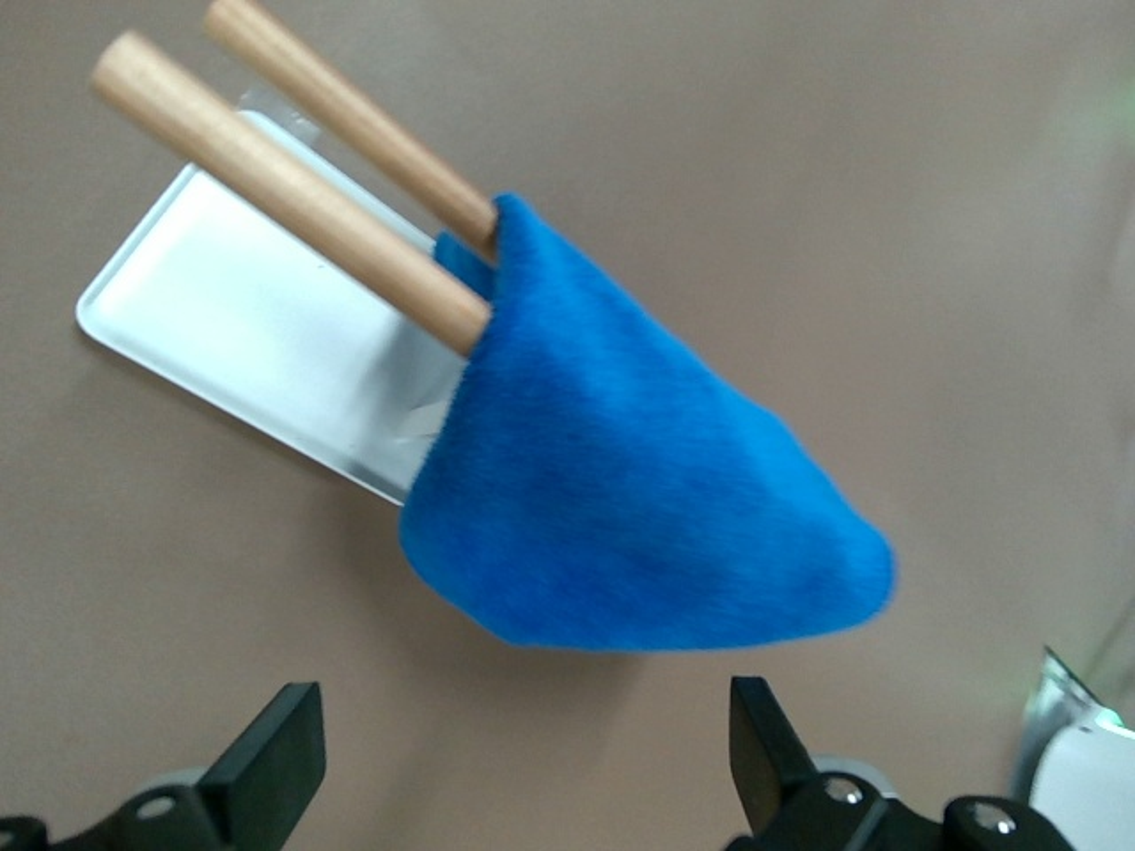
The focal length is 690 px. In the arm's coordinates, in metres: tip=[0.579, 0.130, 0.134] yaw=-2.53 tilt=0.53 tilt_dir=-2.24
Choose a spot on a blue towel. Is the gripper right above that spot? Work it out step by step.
Blue towel: pixel (605, 500)
Spot straight below the gripper: (383, 601)
Offset right in the picture ≈ 0.028 m
Offset up in the picture ≈ 0.045 m
Picture right, in the arm's axes = (cos(yaw), sin(yaw)) = (cos(-2.53), sin(-2.53)) = (-0.819, -0.574)
Picture up, in the arm's axes = (-sin(yaw), cos(yaw)) = (0.574, -0.819)
Move = offset right × picture right + offset up × picture up = 0.028 × (-0.819, -0.574) + 0.045 × (0.574, -0.819) = (0.003, -0.053) m
New position = tip + move = (0.579, 0.130) + (0.003, -0.053) = (0.582, 0.077) m
Distance to move = √(0.003² + (-0.053)²) = 0.053 m
Lined up (within 0.02 m)? 0.053 ≥ 0.02, so no
